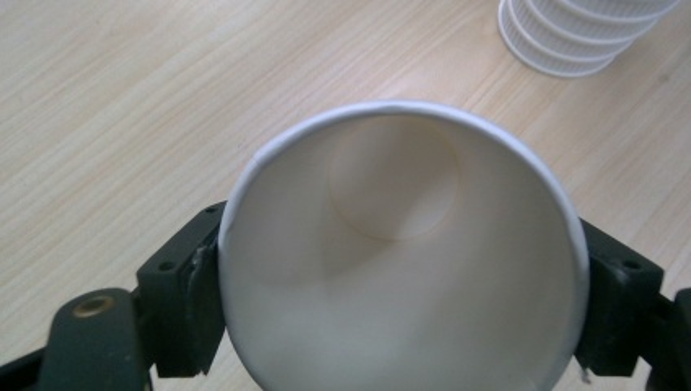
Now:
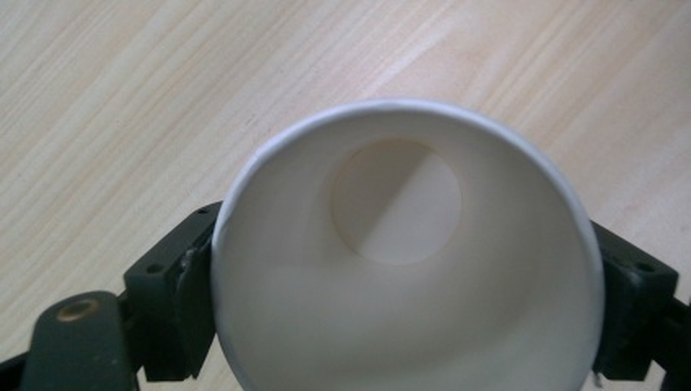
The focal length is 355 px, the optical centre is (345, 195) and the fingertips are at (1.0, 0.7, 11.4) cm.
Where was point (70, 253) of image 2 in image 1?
[57, 252]
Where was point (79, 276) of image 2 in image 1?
[60, 274]
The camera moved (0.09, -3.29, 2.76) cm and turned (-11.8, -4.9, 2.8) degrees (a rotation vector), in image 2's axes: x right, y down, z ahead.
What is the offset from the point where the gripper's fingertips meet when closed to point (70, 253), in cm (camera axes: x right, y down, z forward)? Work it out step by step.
Match in image 1: (57, 252)
Lens distortion: small
Without the rotation = (57, 252) rotated by (11.8, 4.9, -2.8) degrees = (109, 189)
Shift in y = 189 - 253 = -64 px
Pixels from centre = 189 - 195 = -6 px
Depth = (focal length × move down - pixels from centre × move ahead) / shift = (355 × (-3.29) - (-6) × 2.76) / (-64) = (-1167.95 - (-16.56)) / (-64) = -1151.39 / (-64) = 18.0 cm
Right of the camera ≈ -14.1 cm
Down from the camera ≈ 3.0 cm
Offset = (right, down, depth) - fingertips = (-14.1, 3.0, 18.0) - (1.0, 0.7, 11.4) = (-15.1, 2.3, 6.6) cm
Between the fingers? no
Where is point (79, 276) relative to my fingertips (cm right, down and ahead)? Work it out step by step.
Match in image 1: (60, 274)
Lens distortion: small
Without the rotation = (60, 274) rotated by (11.8, 4.9, -2.8) degrees = (115, 209)
Shift in y = 209 - 276 = -67 px
Pixels from centre = 209 - 195 = 14 px
Depth = (focal length × move down - pixels from centre × move ahead) / shift = (355 × (-3.29) - 14 × 2.76) / (-67) = (-1167.95 - 38.64) / (-67) = -1206.59 / (-67) = 18.0 cm
Right of the camera ≈ -13.7 cm
Down from the camera ≈ 4.1 cm
Offset = (right, down, depth) - fingertips = (-13.7, 4.1, 18.0) - (1.0, 0.7, 11.4) = (-14.7, 3.4, 6.6) cm
Between the fingers? no
